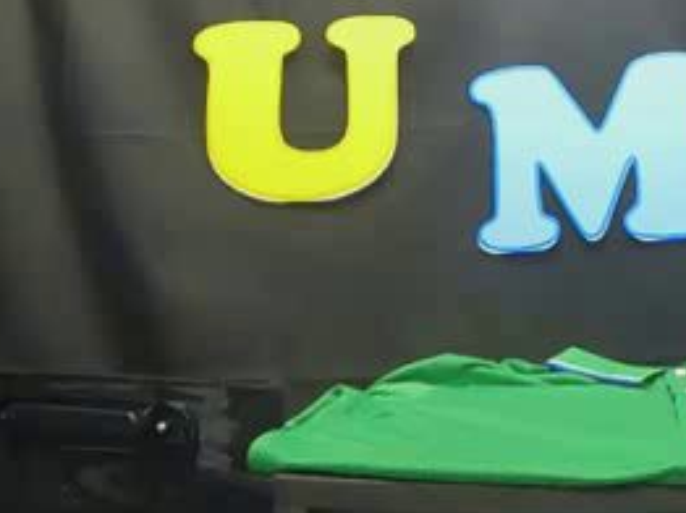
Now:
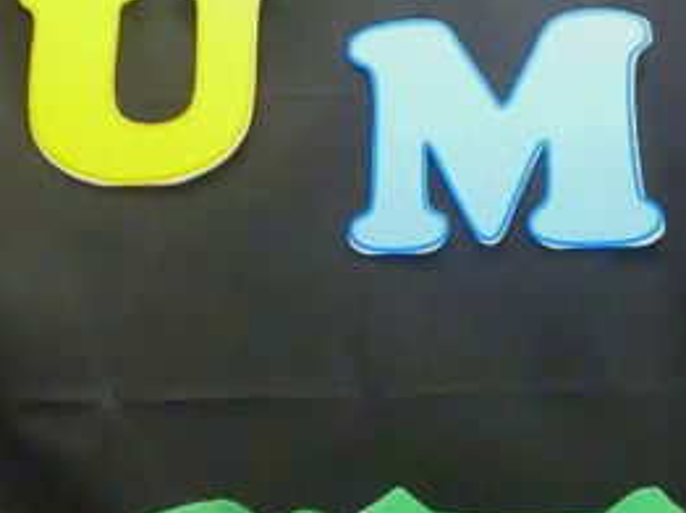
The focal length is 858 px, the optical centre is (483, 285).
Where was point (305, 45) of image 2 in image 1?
[435, 87]
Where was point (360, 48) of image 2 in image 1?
[479, 89]
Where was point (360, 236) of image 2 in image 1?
[487, 239]
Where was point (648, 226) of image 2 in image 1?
out of view
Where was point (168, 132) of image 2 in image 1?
[326, 158]
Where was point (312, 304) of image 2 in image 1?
[451, 295]
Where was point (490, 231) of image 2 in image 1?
[594, 230]
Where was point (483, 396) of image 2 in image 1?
hidden
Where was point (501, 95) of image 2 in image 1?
[596, 123]
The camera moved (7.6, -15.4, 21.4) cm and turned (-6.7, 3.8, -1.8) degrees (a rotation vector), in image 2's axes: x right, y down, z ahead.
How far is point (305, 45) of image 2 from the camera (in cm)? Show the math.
Same point in image 1: (435, 87)
Lens distortion: too large to triangulate
Depth by eye ≈ 98.0 cm
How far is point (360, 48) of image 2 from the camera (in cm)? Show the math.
Same point in image 1: (479, 89)
Lens distortion: too large to triangulate
Depth by eye ≈ 97.7 cm
